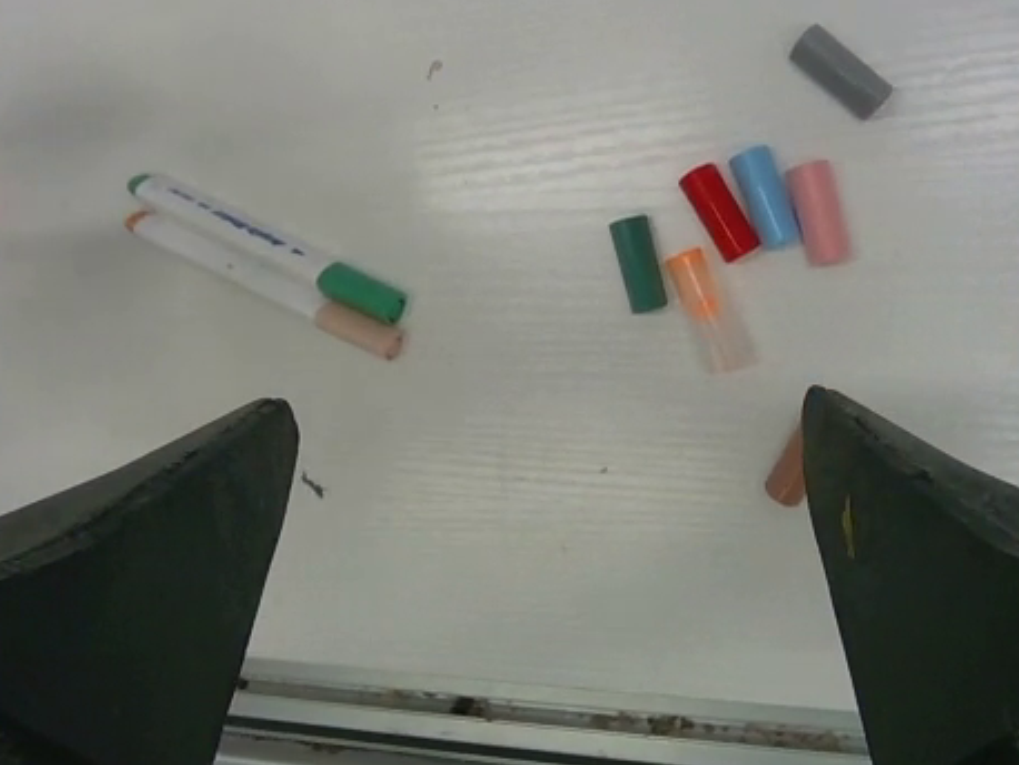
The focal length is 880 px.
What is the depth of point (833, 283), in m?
0.268
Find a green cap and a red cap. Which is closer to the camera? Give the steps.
Green cap: pixel (341, 281), depth ≈ 31.0 cm
Red cap: pixel (733, 232), depth ≈ 26.8 cm
Comparison: 26.8 < 31.0
Answer: red cap
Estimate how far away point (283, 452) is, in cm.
14.5
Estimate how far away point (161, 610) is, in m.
0.103
